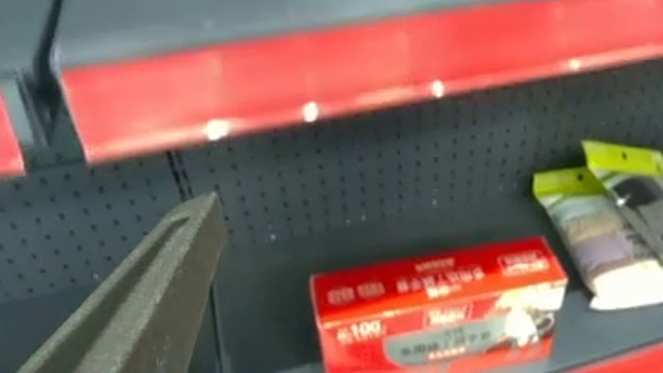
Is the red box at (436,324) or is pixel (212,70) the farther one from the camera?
red box at (436,324)
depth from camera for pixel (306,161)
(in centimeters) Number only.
74.0
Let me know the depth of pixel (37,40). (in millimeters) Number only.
314
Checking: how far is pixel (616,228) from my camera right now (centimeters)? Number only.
69.3
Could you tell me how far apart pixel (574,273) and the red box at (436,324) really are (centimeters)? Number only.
24.9
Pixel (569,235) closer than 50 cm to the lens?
no
